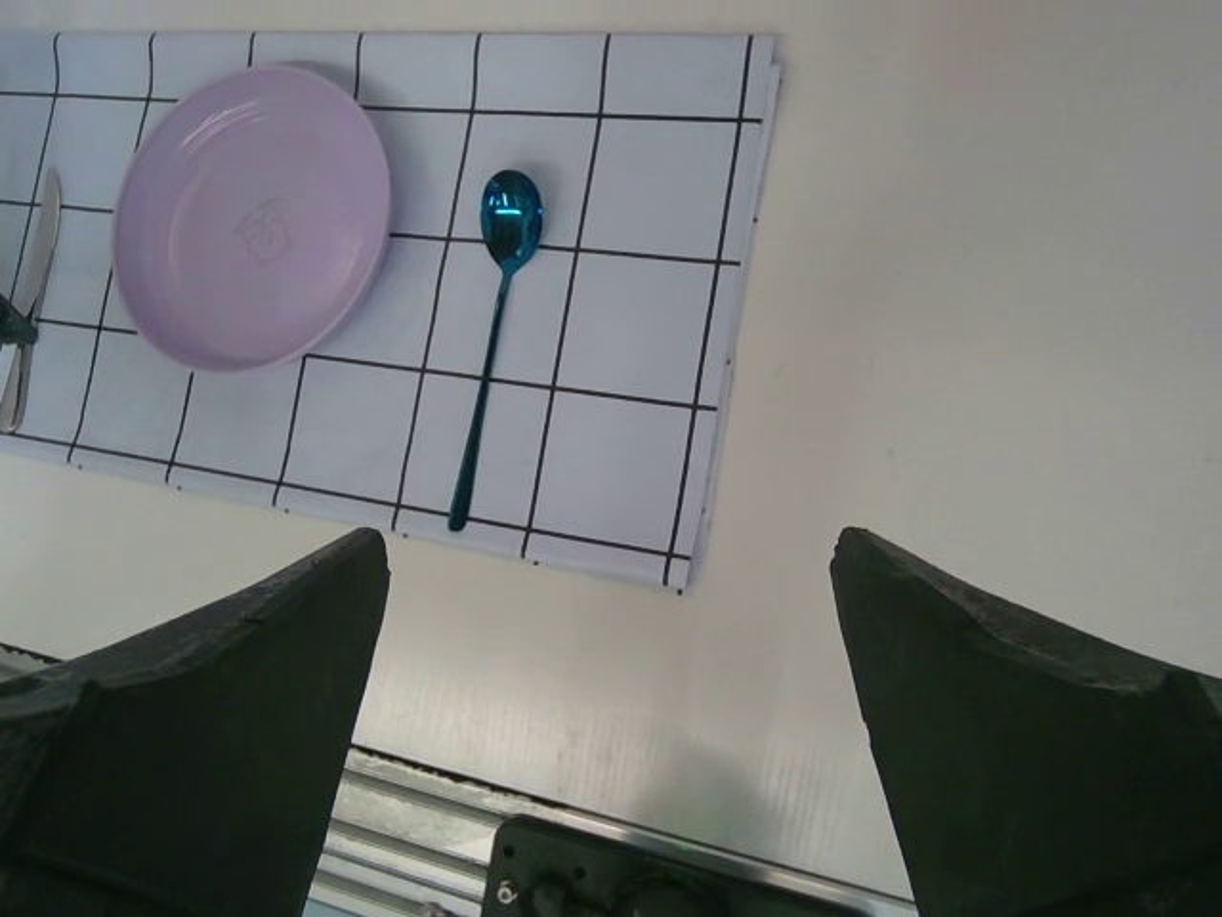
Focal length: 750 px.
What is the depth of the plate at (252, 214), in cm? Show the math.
Real size ≈ 19.3 cm
Edges: (252, 67), (252, 367)
Apparent size = 367 − 67 = 300 px
Depth = focal length × real size / apparent size = 750 × 19.3 / 300 = 48.2 cm
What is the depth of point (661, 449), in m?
0.411
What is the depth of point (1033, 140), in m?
0.384
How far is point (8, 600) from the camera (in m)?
0.501
